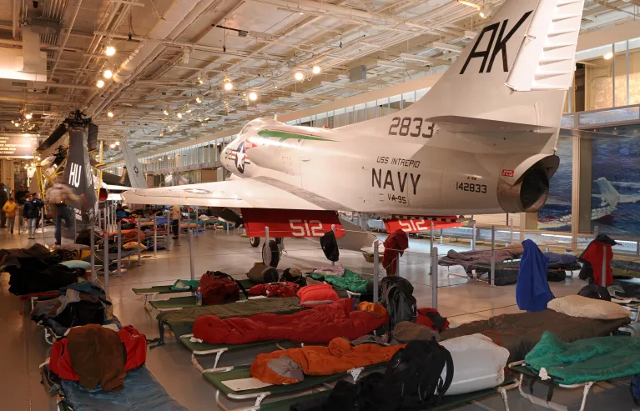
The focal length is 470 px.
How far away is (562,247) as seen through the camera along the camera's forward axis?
11797 millimetres

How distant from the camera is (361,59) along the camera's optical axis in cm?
1527

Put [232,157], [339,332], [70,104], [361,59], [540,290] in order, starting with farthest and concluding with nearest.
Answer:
[70,104] → [361,59] → [232,157] → [540,290] → [339,332]

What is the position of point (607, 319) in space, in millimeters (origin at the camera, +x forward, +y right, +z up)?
(4688, 2880, -1147)

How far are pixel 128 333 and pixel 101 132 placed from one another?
95.8ft

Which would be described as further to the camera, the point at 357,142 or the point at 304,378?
the point at 357,142

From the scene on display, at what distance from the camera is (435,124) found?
249 inches

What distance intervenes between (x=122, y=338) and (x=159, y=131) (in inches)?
1090

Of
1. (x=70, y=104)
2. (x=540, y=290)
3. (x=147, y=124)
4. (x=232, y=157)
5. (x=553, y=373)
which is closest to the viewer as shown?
(x=553, y=373)

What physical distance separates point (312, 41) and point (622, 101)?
7908mm

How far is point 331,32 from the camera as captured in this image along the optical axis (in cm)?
1247

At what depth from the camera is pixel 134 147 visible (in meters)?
40.7

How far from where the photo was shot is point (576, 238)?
436 inches

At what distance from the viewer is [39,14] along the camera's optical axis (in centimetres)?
1089

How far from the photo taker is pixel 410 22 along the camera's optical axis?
34.2ft

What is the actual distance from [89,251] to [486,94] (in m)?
7.45

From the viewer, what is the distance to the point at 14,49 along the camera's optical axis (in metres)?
11.2

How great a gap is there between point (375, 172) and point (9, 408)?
17.3 feet

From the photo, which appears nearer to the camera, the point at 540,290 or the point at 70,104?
the point at 540,290

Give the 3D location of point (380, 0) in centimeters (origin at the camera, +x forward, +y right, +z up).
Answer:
(1041, 134, 457)

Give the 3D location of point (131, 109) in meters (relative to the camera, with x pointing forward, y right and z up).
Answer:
(22.39, -9.04, 4.60)

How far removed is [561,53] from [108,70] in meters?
11.1

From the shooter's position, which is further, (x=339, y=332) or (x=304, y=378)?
(x=339, y=332)
